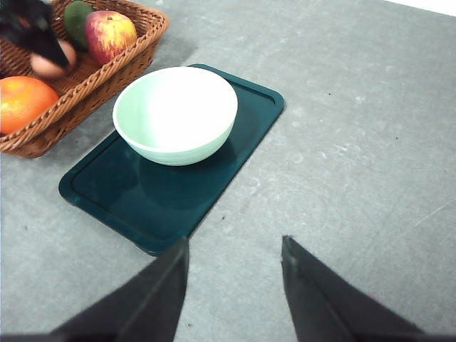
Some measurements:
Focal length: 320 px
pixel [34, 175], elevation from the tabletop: 0.0 cm.
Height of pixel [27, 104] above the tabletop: 6.2 cm.
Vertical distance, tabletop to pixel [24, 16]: 12.7 cm.
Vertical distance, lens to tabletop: 30.4 cm.
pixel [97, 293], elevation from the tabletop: 0.0 cm.
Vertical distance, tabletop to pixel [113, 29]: 7.4 cm.
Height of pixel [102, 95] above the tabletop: 1.8 cm.
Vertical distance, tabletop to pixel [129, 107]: 4.9 cm.
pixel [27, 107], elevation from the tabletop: 6.1 cm.
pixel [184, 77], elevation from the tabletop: 5.1 cm.
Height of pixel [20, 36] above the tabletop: 10.8 cm.
